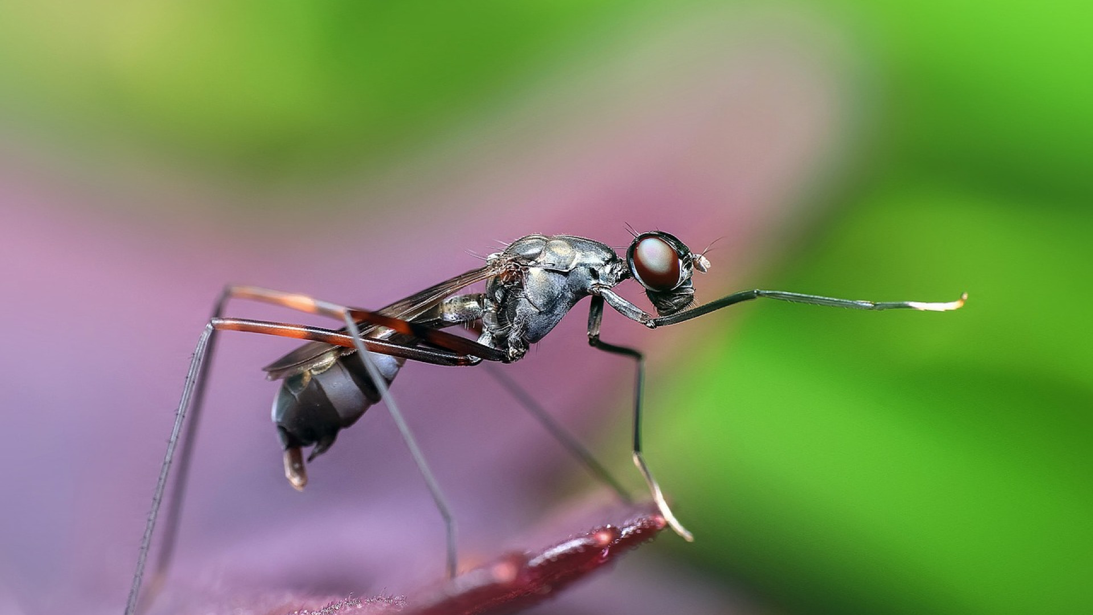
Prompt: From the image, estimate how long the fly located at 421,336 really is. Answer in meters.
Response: Roughly 0.013 m at its longest.

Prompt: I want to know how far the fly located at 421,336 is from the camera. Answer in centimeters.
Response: Its depth is about 2.1 cm.

